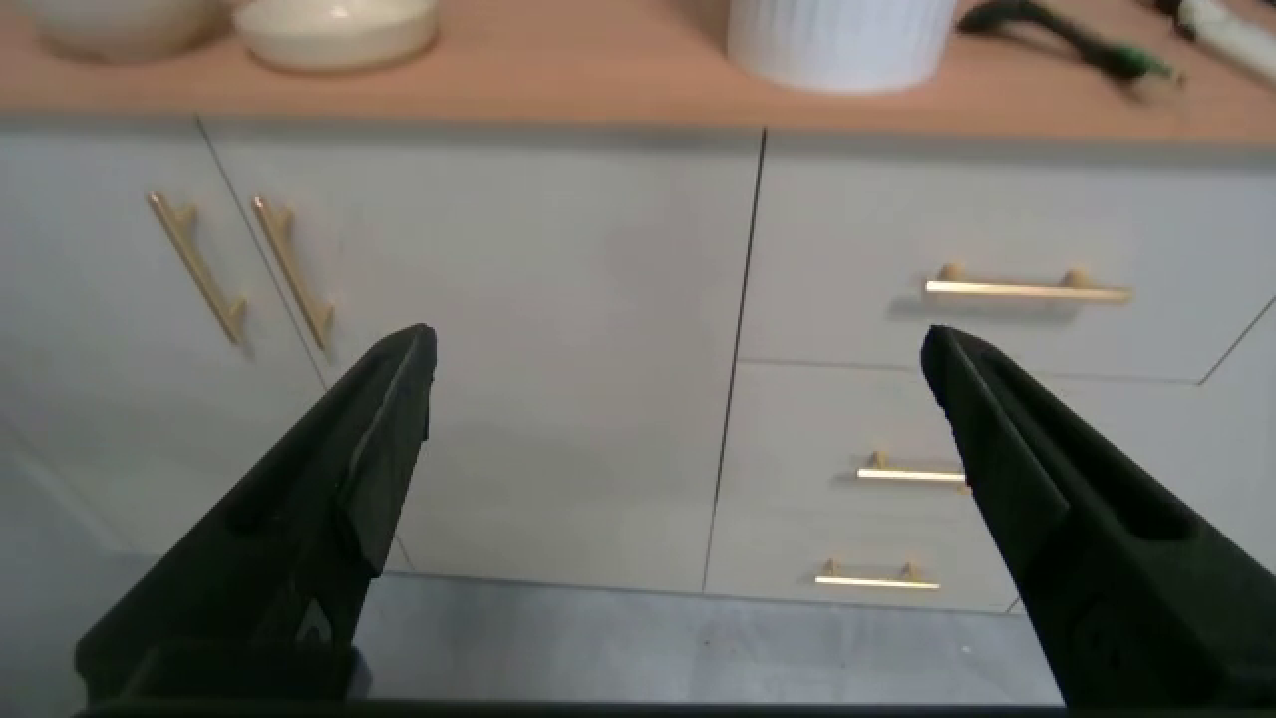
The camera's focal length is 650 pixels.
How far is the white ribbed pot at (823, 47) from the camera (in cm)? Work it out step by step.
Actual size ~ 12.7 cm
Endpoints: (726, 47), (944, 47)
Size in pixels = 944 - 726 = 218 px
Depth = focal length * actual size / size in pixels = 650 * 12.7 / 218 = 37.9 cm
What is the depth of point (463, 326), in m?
0.519
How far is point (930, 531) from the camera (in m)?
0.677
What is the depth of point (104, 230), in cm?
47.7
